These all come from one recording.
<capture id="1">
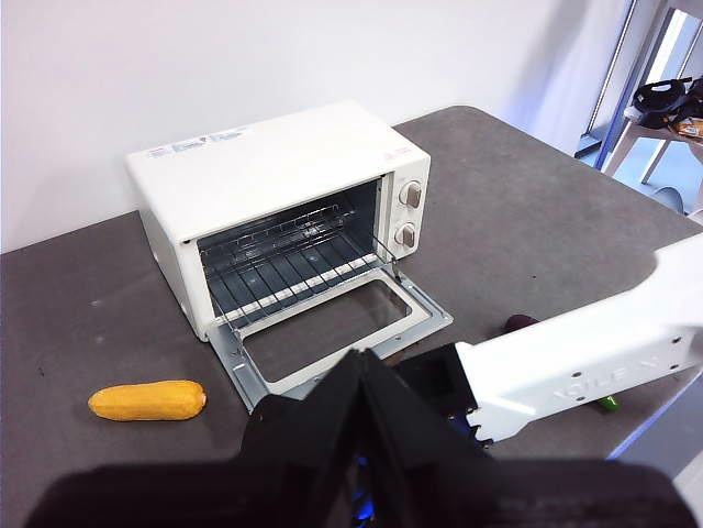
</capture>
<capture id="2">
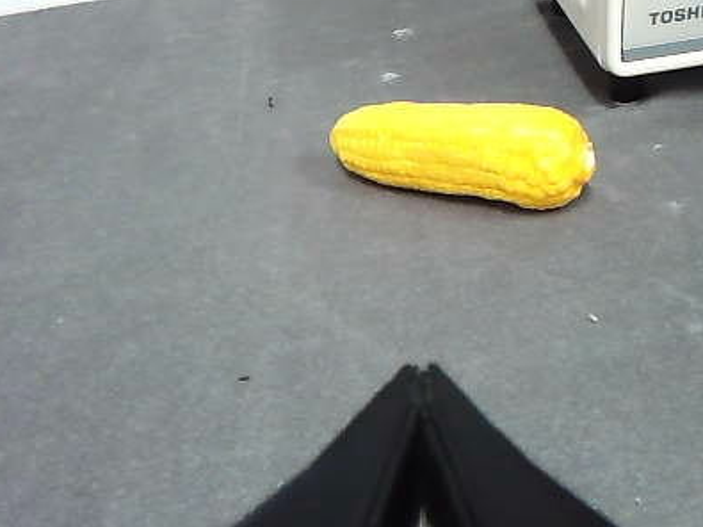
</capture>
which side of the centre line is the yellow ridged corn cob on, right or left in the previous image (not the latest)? left
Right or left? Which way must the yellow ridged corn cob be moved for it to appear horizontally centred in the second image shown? left
